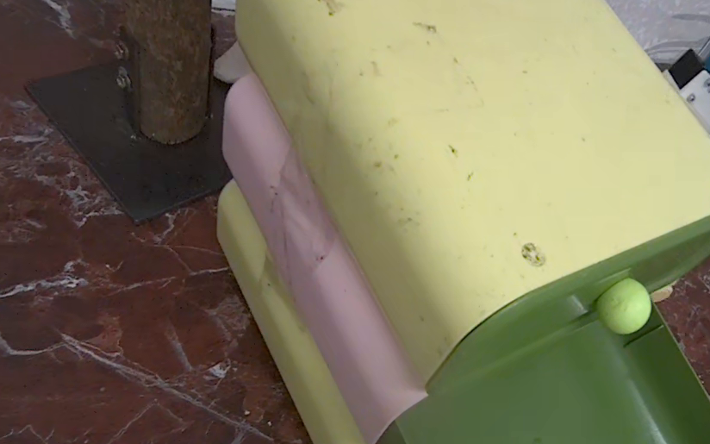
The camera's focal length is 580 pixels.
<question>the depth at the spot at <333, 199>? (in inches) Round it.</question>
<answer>10 inches</answer>
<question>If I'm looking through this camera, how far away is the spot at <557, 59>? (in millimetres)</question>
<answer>273 millimetres</answer>
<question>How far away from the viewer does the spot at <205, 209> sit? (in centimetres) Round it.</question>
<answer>47 centimetres</answer>
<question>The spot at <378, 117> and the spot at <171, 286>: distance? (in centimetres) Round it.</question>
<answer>25 centimetres</answer>
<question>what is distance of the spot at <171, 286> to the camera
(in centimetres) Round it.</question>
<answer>42 centimetres</answer>
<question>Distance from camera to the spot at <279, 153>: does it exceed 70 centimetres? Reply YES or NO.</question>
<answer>NO</answer>
